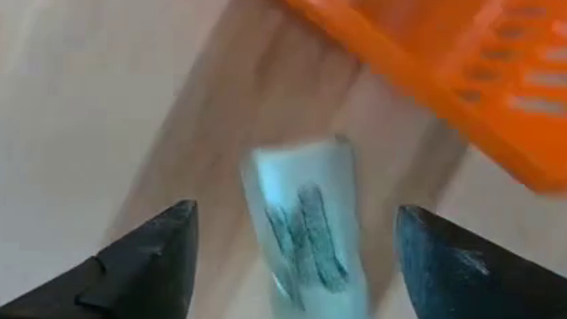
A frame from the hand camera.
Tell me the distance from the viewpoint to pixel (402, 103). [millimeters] 136
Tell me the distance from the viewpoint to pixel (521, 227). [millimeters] 148
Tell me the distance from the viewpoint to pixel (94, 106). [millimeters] 123
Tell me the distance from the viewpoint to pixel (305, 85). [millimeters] 131
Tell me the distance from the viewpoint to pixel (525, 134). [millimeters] 90
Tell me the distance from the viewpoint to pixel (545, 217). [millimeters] 149
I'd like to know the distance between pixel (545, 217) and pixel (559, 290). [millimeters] 92
